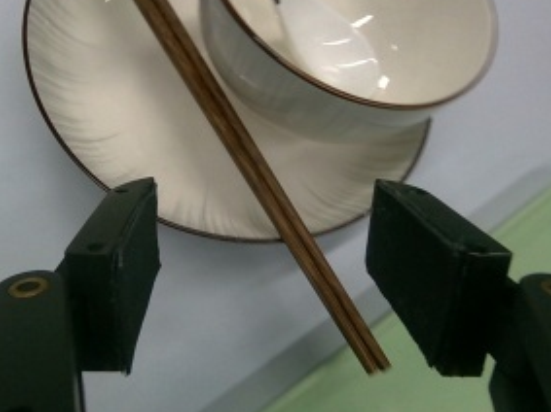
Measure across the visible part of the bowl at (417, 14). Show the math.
Physical size ≈ 10.1 cm
Edge pixels: (211, 56), (491, 56)
Size in the image = 491 - 211 = 280 px
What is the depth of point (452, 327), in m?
0.075
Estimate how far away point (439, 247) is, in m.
0.077
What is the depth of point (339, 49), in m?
0.189
